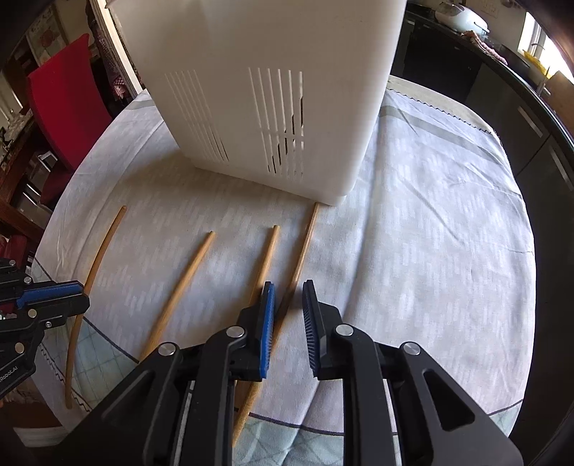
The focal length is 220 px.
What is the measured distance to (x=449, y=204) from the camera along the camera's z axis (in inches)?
5.84

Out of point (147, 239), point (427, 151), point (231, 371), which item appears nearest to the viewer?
point (231, 371)

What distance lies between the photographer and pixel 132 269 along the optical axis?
0.142 meters

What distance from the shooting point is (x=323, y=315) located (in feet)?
0.291

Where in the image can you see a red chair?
(65, 93)

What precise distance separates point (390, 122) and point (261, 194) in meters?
0.157

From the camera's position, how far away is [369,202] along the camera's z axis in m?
0.152

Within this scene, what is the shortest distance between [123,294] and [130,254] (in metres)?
0.033

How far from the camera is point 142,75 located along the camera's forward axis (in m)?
0.084

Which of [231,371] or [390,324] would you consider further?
[390,324]

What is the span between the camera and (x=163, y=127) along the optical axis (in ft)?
0.688

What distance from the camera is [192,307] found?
129mm

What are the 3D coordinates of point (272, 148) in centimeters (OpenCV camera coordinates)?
(-0.7, -4.9, 11.6)

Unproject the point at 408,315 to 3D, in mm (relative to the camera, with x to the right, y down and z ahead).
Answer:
(79, 50, 119)

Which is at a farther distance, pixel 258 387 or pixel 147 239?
pixel 147 239

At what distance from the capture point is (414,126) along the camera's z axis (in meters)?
0.187

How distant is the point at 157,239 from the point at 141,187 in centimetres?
6.6

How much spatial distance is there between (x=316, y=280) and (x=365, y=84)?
0.109 meters
